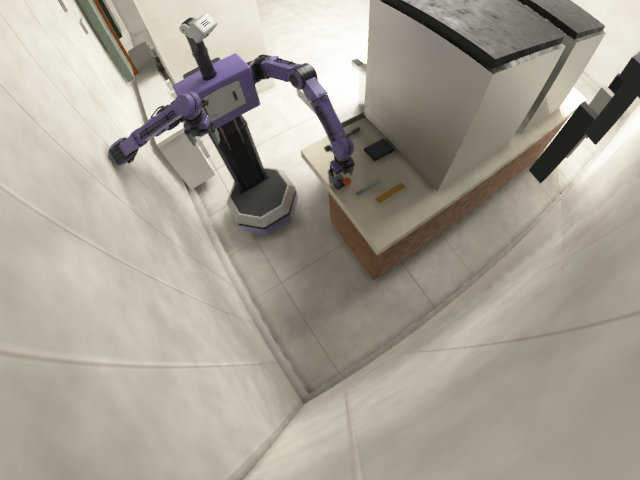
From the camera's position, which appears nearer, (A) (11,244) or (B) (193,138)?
(A) (11,244)

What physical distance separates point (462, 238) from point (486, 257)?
0.801 feet

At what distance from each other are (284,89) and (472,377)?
3128 mm

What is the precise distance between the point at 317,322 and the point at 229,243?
90.4 centimetres

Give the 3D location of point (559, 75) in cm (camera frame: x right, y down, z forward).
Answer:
(120.4, -82.7, 105.9)

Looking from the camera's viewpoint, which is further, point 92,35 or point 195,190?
point 195,190

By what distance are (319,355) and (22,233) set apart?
1.864m

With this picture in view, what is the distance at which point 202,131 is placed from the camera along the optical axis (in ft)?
3.410

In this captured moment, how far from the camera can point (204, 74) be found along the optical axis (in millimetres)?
1107

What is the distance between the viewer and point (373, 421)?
51.3 cm

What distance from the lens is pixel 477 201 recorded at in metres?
2.098

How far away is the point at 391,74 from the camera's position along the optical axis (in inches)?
45.95

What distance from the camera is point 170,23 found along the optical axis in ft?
5.779

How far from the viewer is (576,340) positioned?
0.766 feet

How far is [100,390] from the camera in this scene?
0.366 metres

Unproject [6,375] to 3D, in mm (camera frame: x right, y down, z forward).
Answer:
(-375, 162, 203)

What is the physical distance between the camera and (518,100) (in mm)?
1021

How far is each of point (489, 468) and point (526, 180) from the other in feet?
9.536

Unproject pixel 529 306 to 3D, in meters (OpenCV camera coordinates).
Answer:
(0.401, 0.127, 0.485)

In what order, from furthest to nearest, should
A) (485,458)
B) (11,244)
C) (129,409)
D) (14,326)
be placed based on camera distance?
(129,409) > (11,244) > (14,326) > (485,458)

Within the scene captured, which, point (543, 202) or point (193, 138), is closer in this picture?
point (193, 138)

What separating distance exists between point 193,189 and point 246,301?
1.078m

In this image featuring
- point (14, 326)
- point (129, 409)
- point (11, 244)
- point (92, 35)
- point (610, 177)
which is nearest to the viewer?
point (14, 326)
